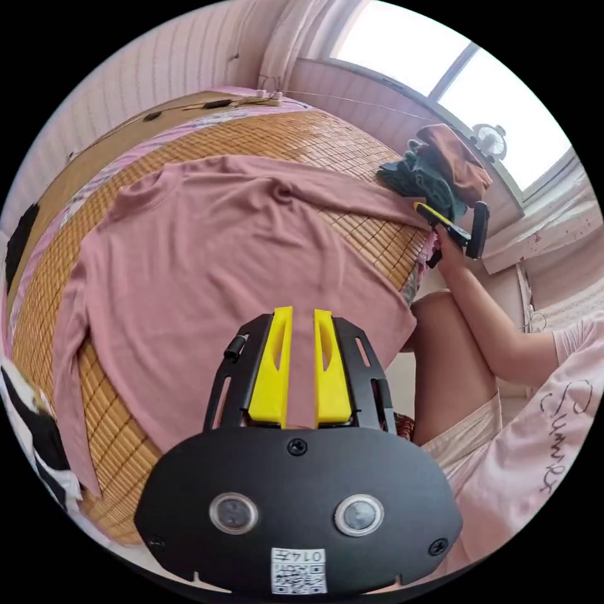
distance camera the spot at pixel (255,309)
Round it.
around 9 inches

distance camera the spot at pixel (430,423)
Round it.
around 10 inches

distance camera the spot at pixel (288,270)
Round it.
around 10 inches

distance camera the spot at pixel (442,431)
Round it.
around 8 inches

distance camera the spot at pixel (387,360)
Round it.
around 11 inches

distance camera the spot at pixel (427,333)
Round it.
around 13 inches

need distance the spot at pixel (442,431) to the spot at pixel (288,270)
Round it.
around 16 inches

